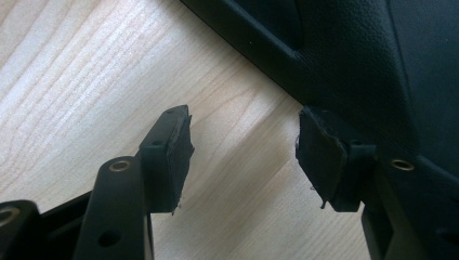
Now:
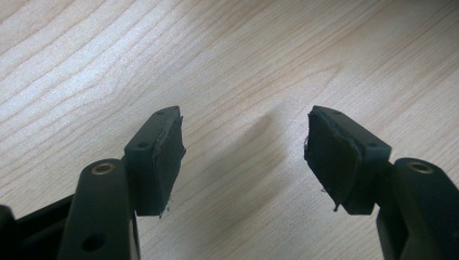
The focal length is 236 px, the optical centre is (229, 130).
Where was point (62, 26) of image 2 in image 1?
out of view
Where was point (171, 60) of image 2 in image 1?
[67, 113]
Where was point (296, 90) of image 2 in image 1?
[211, 122]
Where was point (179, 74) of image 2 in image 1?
[78, 127]
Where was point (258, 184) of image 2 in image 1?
[184, 231]
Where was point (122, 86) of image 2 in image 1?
[17, 151]
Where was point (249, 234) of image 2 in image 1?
out of view
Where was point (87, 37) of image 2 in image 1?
out of view
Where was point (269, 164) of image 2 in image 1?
[193, 207]
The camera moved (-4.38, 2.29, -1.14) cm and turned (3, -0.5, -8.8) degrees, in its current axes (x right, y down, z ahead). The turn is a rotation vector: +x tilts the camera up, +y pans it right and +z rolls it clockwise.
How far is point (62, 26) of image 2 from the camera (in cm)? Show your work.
In image 1: out of view, so can't triangulate
Depth ≈ 11.9 cm
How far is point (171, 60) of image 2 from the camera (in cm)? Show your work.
In image 1: (67, 113)
Lens distortion: small
Corrected for the turn = (67, 113) rotated by (-3, 0.5, 8.8) degrees = (74, 101)
Shift in x = 74 - 171 = -97 px
Pixels from centre = 74 - 229 = -155 px
Depth = (focal length * move right - pixels from centre * move ahead) / shift = (236 * (-4.38) - (-155) * (-1.14)) / (-97) = (-1033.68 - 176.7) / (-97) = -1210.38 / (-97) = 12.5 cm
